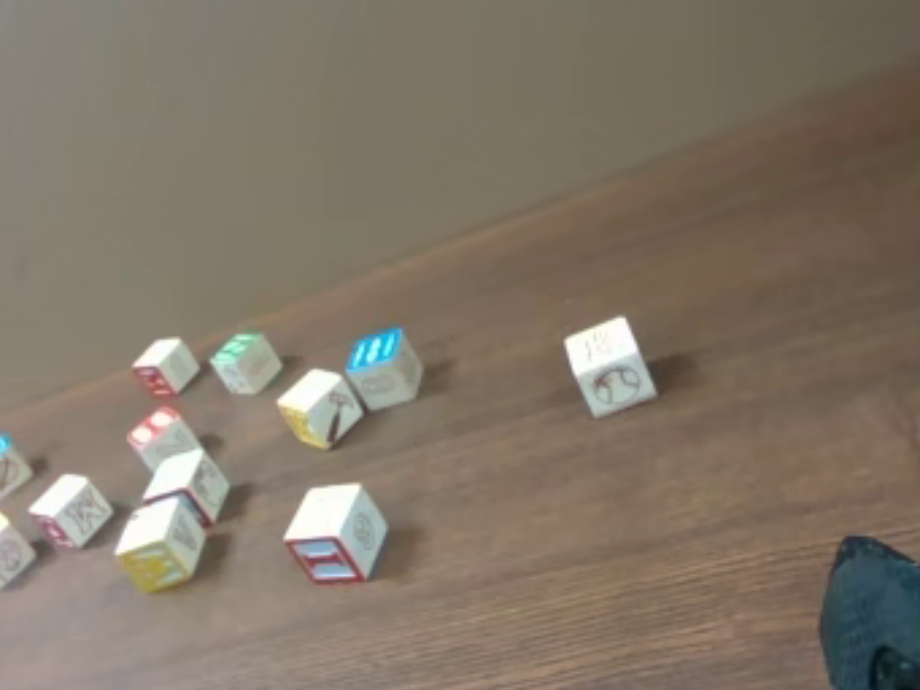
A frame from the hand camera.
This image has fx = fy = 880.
Sliding the blue-faced cube at (384, 367) straight sideways in the image until it meets the yellow-faced cube at (160, 543), which direction would it travel: left or right?
A) right
B) left
B) left
If I exchange the positions of the yellow-faced cube at (160, 543) and the blue-faced cube at (384, 367), which way does the yellow-faced cube at (160, 543) travel in this photo, left or right?
A) left
B) right
B) right
Cropping away the lower part of the picture bit by bit, which of the blue-faced cube at (384, 367) or the yellow-faced cube at (160, 543) is the last to remain?
A) the yellow-faced cube
B) the blue-faced cube
B) the blue-faced cube
